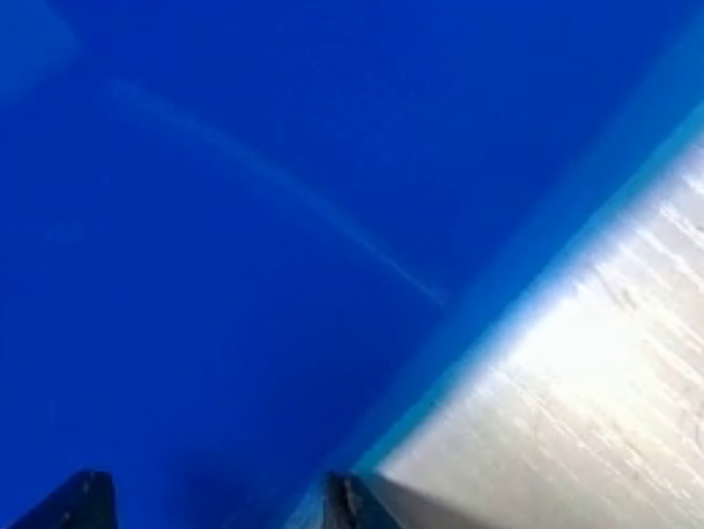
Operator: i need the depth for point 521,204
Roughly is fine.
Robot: 12 centimetres
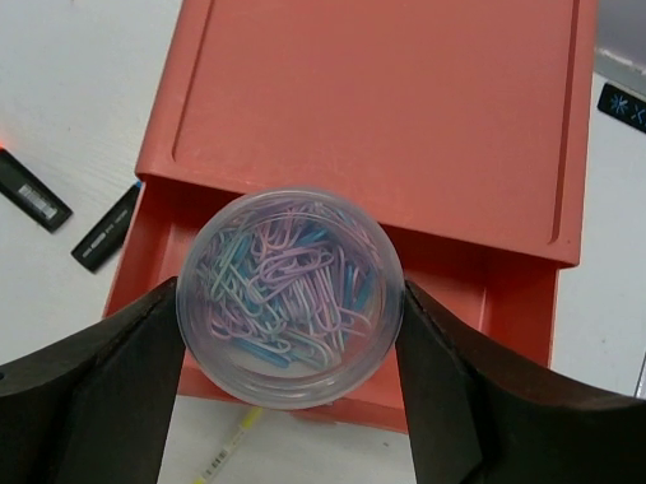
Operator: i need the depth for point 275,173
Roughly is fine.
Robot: 20 centimetres
